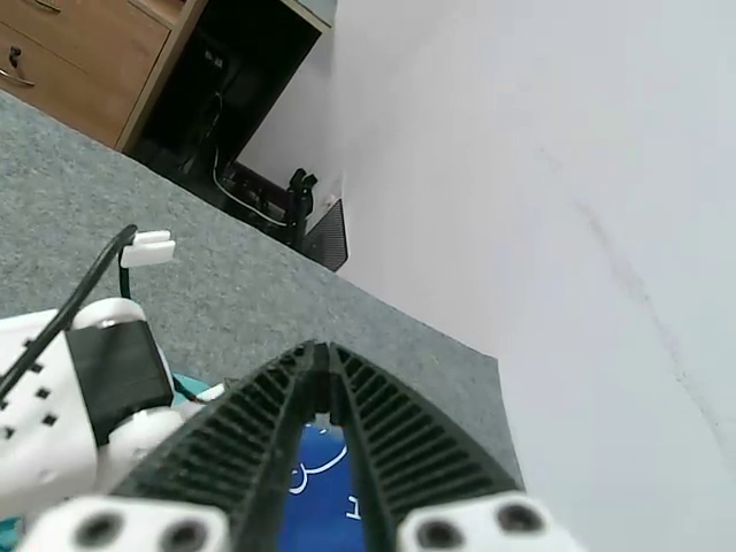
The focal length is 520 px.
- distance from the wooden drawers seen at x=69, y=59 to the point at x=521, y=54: 0.951 metres
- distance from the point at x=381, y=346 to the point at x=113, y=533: 0.569 metres
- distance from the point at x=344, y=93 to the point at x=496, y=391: 1.358 metres
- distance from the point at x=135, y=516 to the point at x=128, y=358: 0.110 metres
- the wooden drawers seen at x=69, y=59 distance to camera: 1.112 metres
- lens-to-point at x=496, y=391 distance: 0.736 metres
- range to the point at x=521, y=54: 1.090 metres
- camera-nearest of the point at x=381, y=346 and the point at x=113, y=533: The point at x=113, y=533
